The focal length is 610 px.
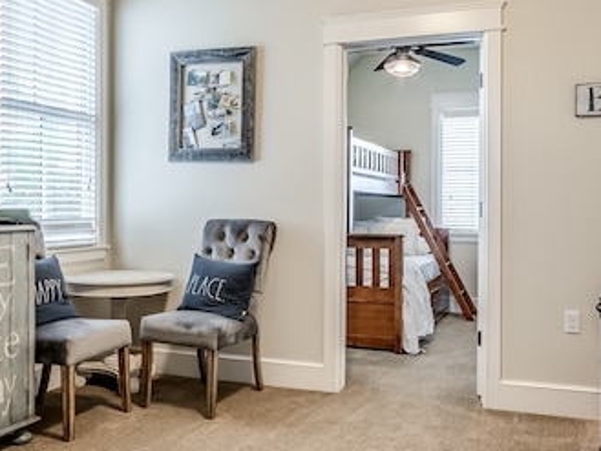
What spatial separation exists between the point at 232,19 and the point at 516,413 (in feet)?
9.32

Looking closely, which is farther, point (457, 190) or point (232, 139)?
point (457, 190)

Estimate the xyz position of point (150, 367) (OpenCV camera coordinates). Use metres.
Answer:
(-0.81, 0.77, 3.42)

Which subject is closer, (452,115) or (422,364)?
(422,364)

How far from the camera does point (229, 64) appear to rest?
383 cm

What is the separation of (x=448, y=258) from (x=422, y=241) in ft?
1.15

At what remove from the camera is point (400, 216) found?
22.1 feet

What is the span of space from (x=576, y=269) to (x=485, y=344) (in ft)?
2.06

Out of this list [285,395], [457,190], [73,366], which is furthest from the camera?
[457,190]

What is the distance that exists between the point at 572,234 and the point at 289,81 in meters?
1.84

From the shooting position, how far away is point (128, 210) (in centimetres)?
415

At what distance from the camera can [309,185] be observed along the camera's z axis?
3684 millimetres

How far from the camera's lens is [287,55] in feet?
12.2

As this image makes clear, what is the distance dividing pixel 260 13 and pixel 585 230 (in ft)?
7.47

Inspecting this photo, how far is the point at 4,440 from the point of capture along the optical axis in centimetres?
290

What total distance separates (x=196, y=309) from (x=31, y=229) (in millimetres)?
997

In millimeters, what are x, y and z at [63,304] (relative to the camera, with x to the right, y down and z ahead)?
(-1226, 407, 3287)

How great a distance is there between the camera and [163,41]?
13.2 feet

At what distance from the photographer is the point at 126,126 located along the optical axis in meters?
4.14

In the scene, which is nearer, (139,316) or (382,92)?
(139,316)

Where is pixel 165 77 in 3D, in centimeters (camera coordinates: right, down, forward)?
(-87, -96, 404)

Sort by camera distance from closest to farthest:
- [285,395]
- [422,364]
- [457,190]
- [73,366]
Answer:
1. [73,366]
2. [285,395]
3. [422,364]
4. [457,190]

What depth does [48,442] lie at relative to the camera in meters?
2.91
